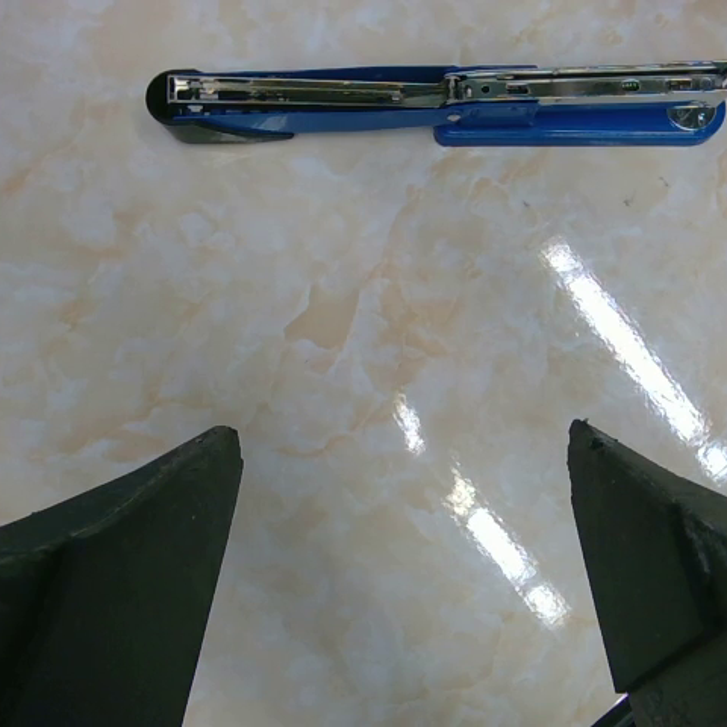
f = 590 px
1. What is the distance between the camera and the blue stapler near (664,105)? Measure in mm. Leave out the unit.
293
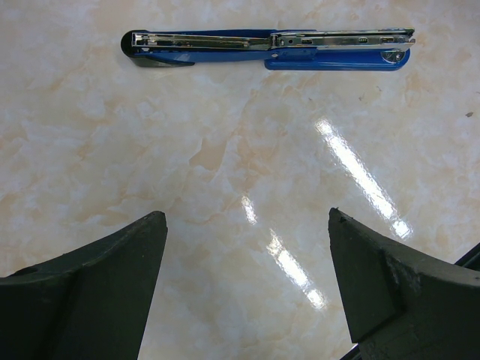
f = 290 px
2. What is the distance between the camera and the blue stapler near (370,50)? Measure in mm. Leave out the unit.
293
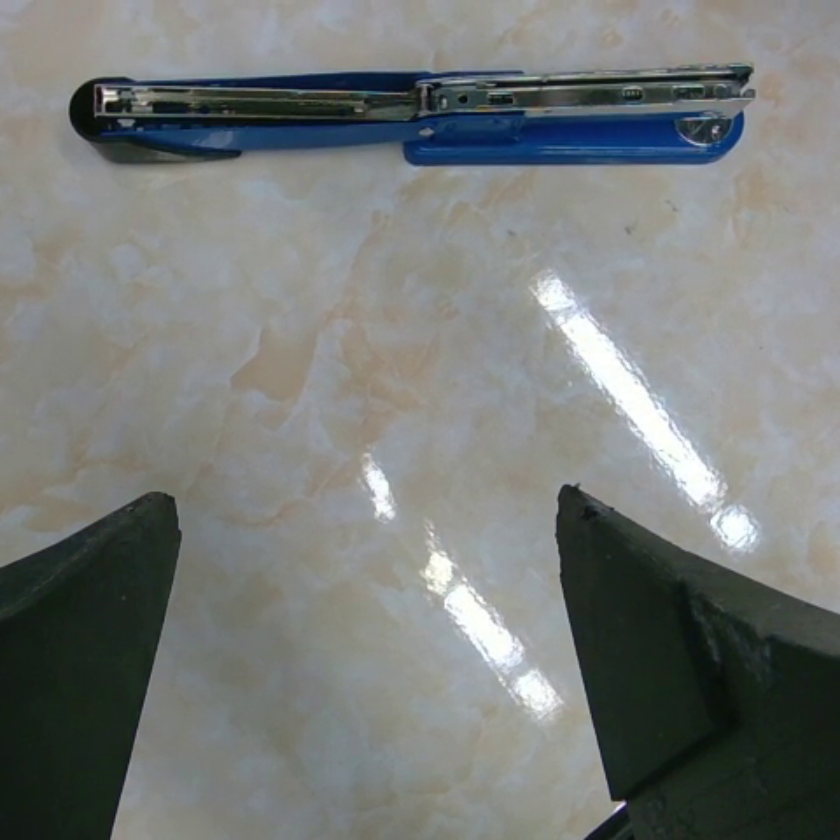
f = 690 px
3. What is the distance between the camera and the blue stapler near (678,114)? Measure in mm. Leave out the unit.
291
